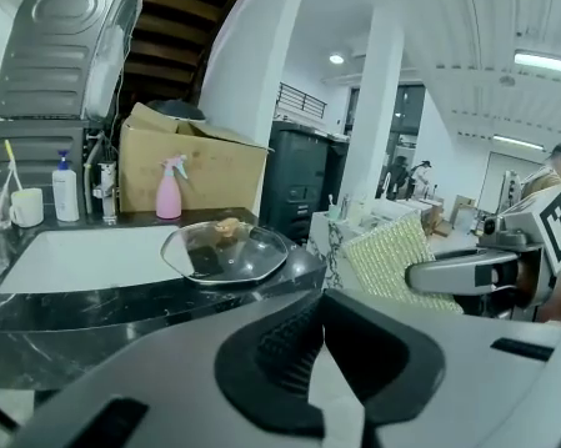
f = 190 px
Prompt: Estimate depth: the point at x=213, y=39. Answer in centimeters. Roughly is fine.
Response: approximately 140 cm

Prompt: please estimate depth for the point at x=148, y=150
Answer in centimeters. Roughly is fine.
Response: approximately 54 cm

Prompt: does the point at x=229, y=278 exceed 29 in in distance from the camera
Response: no

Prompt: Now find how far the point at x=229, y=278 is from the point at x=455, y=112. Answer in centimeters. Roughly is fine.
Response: approximately 529 cm

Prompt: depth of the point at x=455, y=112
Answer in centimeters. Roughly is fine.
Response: approximately 268 cm

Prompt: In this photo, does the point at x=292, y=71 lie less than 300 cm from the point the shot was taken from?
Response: no

